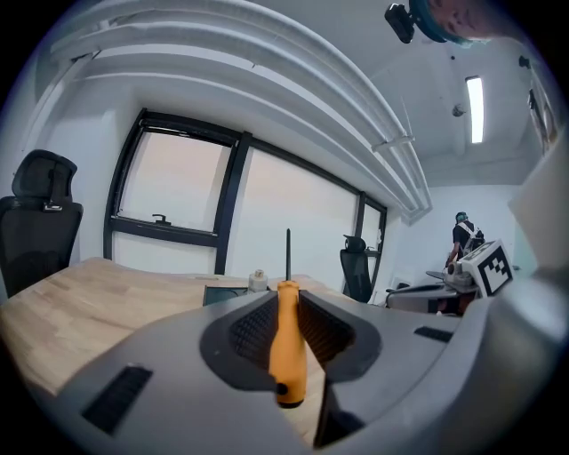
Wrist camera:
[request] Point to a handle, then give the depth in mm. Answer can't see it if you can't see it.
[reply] x=287, y=342, 93 mm
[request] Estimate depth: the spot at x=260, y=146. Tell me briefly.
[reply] It's 1018 mm away.
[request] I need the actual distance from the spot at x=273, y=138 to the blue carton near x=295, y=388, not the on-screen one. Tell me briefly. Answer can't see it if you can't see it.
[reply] can't see it
